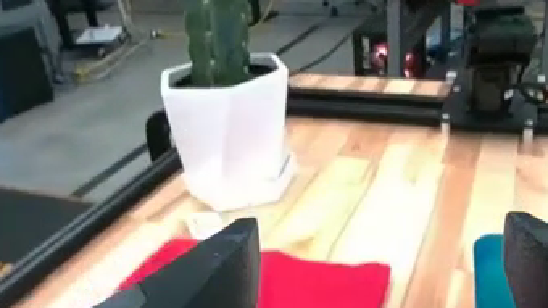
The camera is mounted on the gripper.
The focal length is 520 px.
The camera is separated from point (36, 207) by 229.8 cm.
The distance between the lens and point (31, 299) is 49.2 cm.
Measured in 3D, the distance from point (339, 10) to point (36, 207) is 303.7 cm.
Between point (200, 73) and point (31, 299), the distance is 26.6 cm.
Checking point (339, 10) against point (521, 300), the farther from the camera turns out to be point (339, 10).
